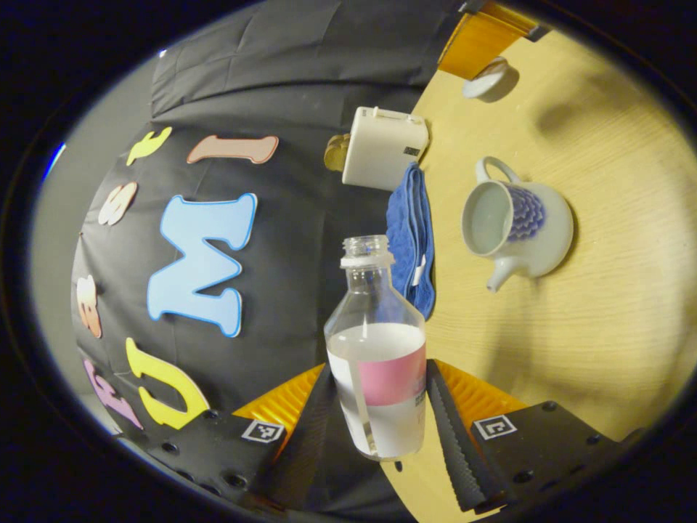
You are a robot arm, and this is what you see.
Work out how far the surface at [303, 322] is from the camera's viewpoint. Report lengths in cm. Around 50.0 centimeters
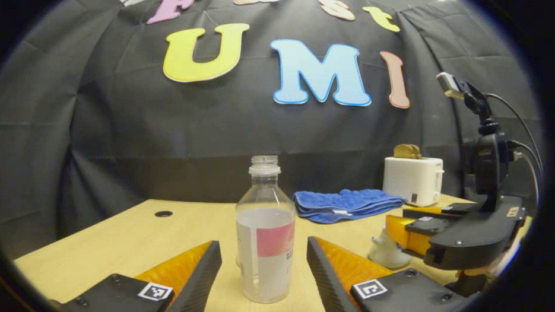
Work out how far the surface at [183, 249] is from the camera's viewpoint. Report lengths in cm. Around 30.0 centimeters
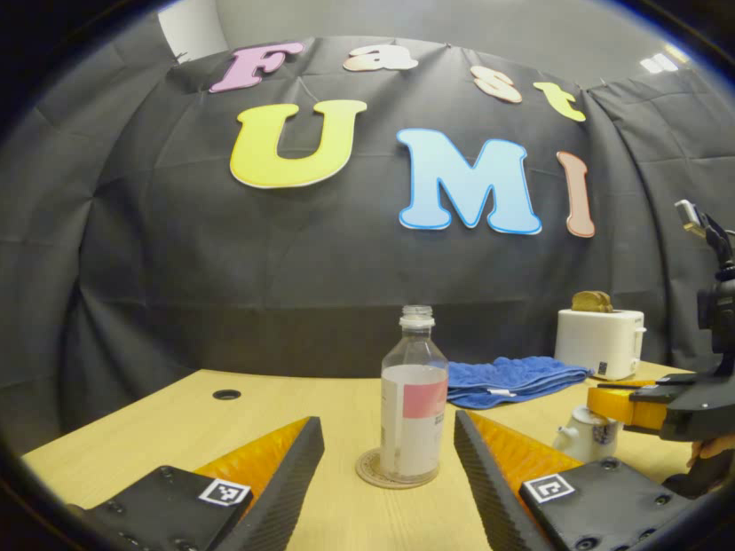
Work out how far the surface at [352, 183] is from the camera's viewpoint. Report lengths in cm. Around 62.1 centimeters
